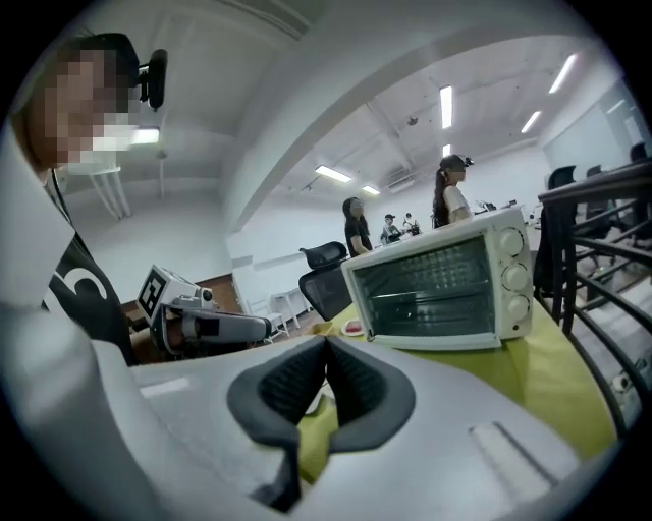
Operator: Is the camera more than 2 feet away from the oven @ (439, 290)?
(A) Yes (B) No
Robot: (B) No
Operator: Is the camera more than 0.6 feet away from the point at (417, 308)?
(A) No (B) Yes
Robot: (B) Yes
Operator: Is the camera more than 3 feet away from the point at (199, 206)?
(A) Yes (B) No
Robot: (A) Yes
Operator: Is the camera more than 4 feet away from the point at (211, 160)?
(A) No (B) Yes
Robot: (B) Yes
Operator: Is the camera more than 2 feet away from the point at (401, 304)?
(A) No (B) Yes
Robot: (A) No
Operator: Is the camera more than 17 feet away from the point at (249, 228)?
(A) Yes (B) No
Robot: (B) No
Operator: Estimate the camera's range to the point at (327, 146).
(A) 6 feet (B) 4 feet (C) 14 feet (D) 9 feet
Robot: (D) 9 feet
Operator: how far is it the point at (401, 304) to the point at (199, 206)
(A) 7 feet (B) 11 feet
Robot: (B) 11 feet
